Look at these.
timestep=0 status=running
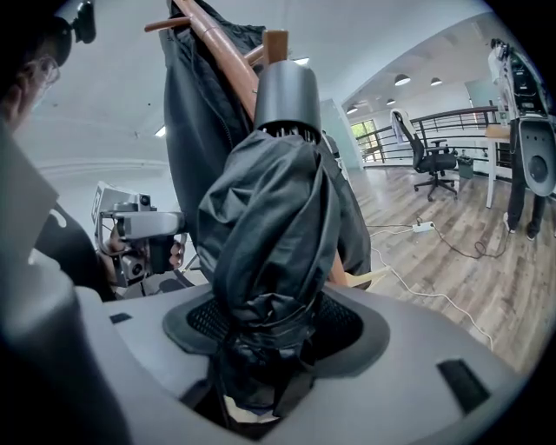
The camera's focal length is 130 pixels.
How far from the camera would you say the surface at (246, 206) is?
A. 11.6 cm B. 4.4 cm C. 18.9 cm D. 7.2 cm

D.

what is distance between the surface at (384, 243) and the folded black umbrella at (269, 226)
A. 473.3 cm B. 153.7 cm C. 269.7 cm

B.

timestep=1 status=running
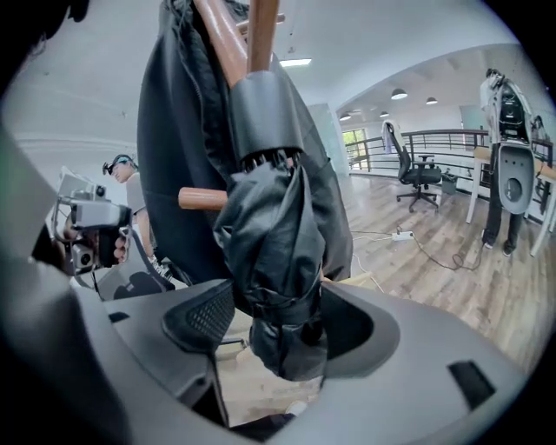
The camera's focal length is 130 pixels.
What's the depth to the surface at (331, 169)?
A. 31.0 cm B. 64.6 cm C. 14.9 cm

C.

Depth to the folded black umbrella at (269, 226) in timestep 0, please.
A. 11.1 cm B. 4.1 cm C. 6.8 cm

C.

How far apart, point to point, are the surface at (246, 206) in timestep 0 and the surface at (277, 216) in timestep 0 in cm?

1.9 cm

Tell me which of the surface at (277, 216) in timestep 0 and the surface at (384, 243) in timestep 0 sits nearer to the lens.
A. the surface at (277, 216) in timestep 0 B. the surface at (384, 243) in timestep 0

A.

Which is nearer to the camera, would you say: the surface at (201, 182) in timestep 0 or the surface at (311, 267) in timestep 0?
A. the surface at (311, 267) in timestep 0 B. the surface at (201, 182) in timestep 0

A.

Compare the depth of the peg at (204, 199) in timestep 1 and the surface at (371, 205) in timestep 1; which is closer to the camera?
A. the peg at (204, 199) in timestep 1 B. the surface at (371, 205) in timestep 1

A.

